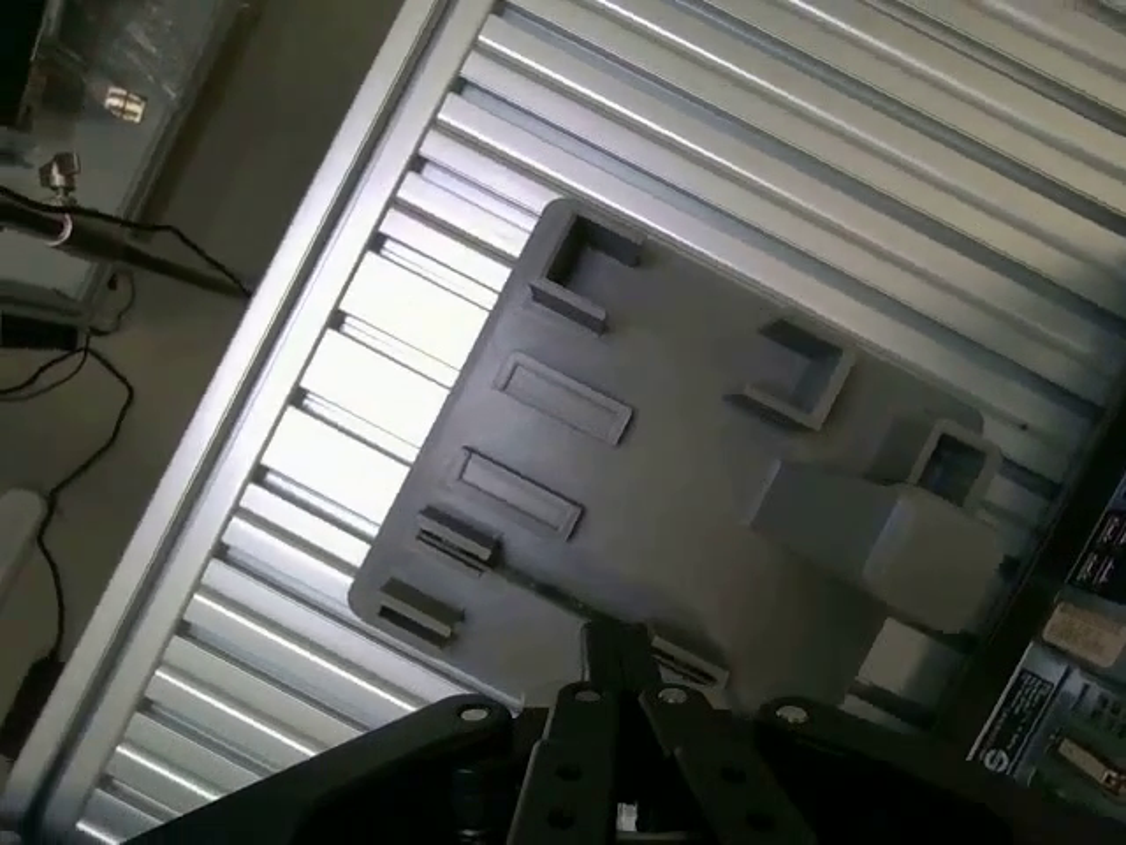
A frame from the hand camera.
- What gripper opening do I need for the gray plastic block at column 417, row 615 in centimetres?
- Something like 1.8 cm.
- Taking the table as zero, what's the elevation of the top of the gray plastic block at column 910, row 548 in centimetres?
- Its top is 14.6 cm up.
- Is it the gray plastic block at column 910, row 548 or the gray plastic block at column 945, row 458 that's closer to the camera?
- The gray plastic block at column 910, row 548 is the nearer one.
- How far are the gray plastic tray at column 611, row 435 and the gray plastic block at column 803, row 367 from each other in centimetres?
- 9.0 cm or so.
